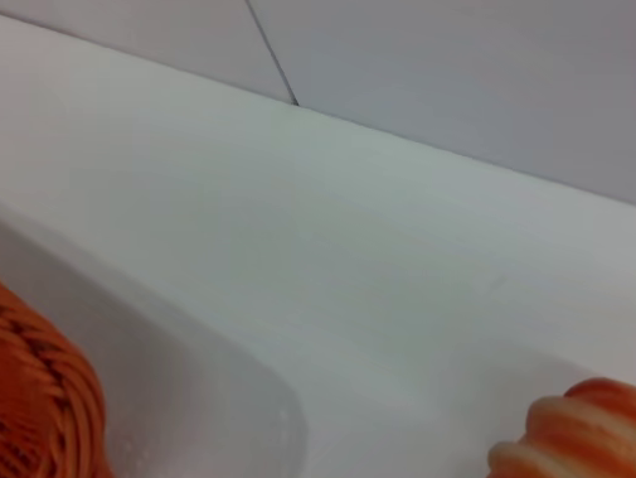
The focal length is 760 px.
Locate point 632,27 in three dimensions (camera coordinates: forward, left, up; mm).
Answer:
(232, -95, 64)

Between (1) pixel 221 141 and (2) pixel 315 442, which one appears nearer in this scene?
(2) pixel 315 442

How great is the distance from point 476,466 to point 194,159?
205 millimetres

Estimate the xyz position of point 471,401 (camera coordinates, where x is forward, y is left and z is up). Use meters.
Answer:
(0.269, -0.054, -0.057)

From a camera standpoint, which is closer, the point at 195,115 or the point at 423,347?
the point at 423,347

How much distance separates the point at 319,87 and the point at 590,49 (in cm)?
14.1

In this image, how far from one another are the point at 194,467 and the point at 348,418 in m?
0.061

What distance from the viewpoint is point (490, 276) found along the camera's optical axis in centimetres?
29.5

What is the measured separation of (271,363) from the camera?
30.2cm

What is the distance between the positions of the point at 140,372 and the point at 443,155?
0.160m

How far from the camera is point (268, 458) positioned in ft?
0.917

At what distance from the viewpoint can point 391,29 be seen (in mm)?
297

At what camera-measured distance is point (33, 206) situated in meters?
0.395

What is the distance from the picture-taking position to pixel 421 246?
1.023 ft

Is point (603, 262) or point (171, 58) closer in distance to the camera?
point (603, 262)

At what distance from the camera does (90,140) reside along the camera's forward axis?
0.412 metres

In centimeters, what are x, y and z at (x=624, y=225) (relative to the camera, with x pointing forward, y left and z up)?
(29.1, -11.6, 0.5)

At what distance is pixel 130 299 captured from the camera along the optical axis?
0.342 m

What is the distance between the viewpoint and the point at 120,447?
0.986 ft

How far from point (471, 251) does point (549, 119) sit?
0.058 m

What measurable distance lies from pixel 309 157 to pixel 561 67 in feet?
0.432
